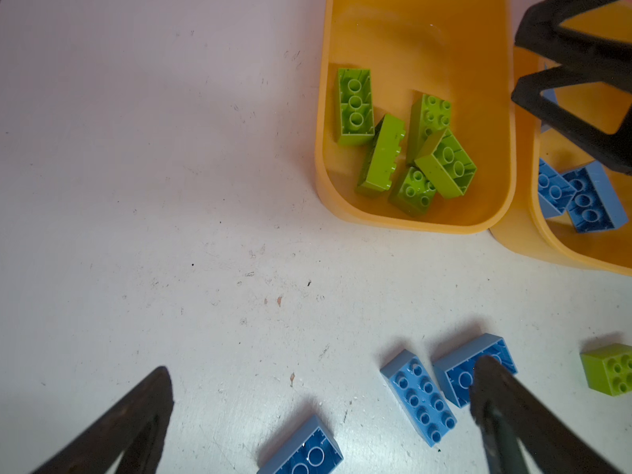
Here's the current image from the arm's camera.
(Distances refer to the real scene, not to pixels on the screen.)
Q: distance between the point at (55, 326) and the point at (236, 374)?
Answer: Approx. 15.2 cm
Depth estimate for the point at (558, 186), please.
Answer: Approx. 28.4 cm
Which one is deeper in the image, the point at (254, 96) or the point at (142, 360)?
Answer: The point at (254, 96)
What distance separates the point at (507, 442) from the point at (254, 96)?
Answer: Approx. 28.1 cm
